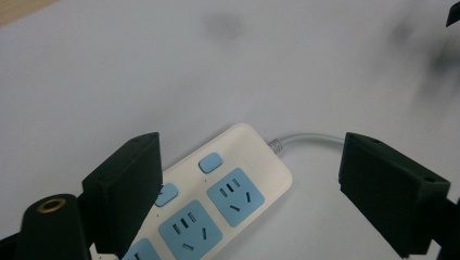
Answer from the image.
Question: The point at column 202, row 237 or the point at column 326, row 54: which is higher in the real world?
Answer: the point at column 202, row 237

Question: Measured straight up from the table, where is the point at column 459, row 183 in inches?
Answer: roughly 0.0 inches

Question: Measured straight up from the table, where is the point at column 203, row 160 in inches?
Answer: roughly 1.2 inches

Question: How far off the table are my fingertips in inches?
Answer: roughly 4.4 inches

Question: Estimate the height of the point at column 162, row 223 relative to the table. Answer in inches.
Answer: roughly 1.2 inches

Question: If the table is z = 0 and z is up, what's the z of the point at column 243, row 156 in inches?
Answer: roughly 1.1 inches

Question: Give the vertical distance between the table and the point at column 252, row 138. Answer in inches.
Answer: roughly 1.1 inches

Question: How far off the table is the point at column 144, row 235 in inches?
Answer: roughly 1.2 inches

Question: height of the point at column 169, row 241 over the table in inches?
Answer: roughly 1.2 inches

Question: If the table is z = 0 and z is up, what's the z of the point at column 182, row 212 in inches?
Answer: roughly 1.2 inches

